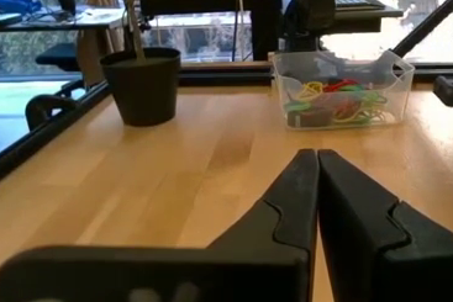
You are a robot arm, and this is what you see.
Query: How wide is the plant pot, for grasping purposes?
Result: 97 mm
Query: What is the distance between the camera and the plant pot?
Result: 572 mm
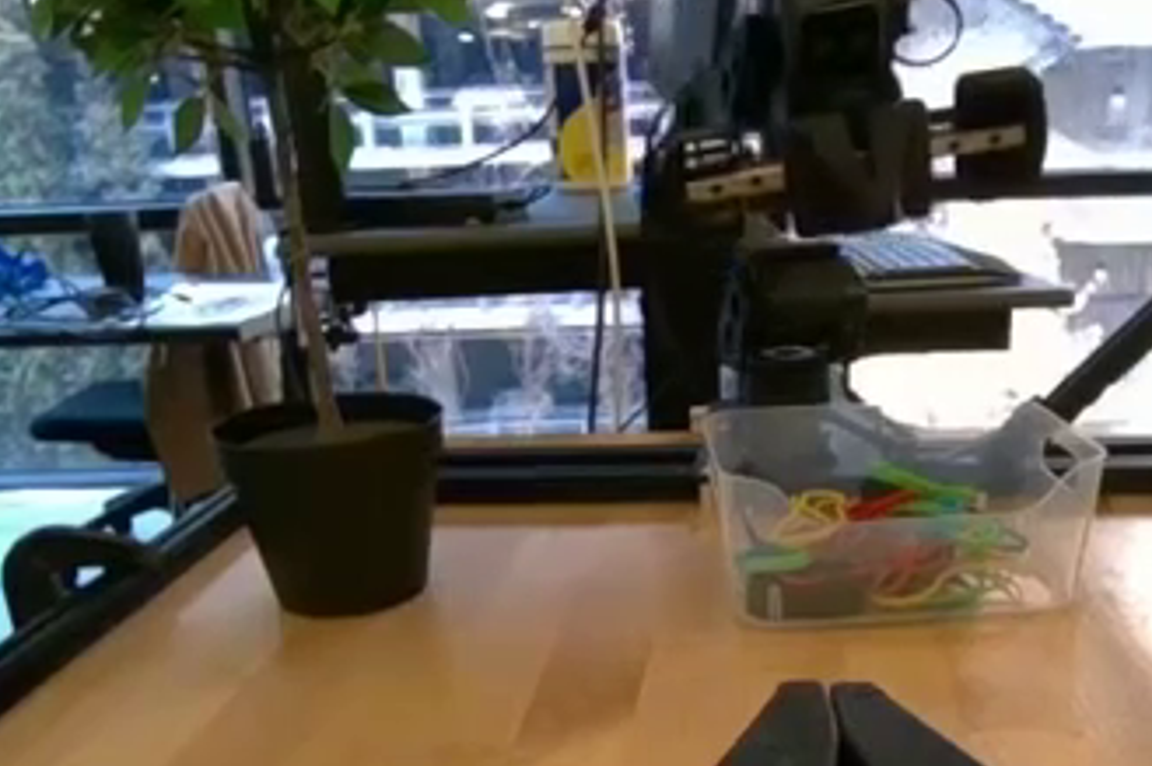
Query: What is the distance between the camera and the plant pot?
Result: 572 mm
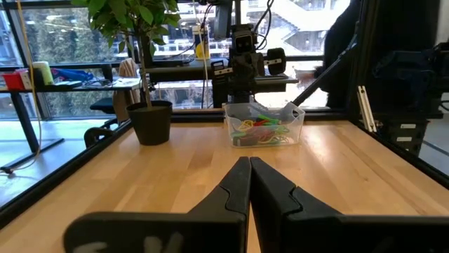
Query: What is the distance between the camera and the plant pot?
Result: 573 mm
